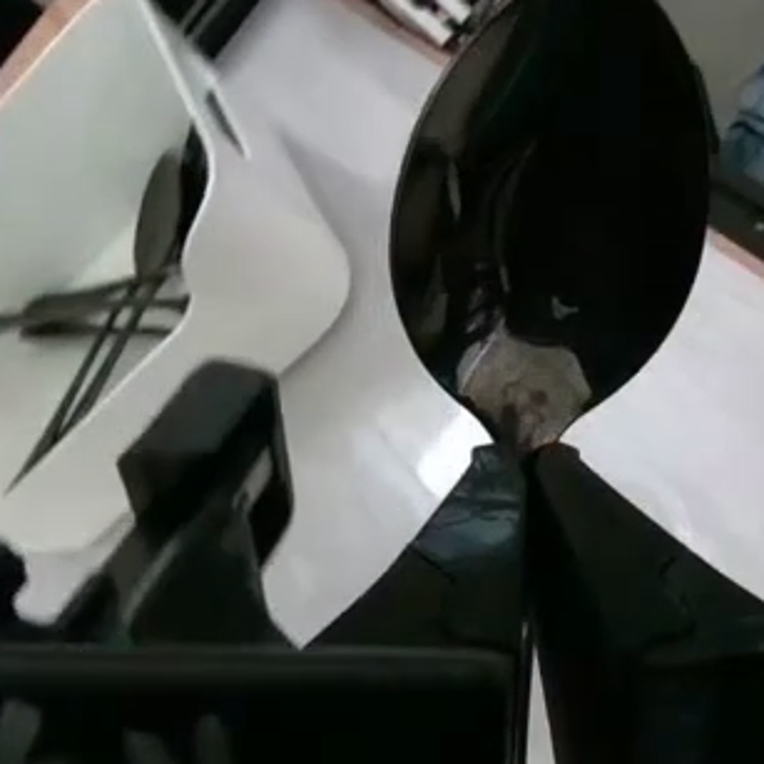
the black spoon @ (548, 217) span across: 5 cm
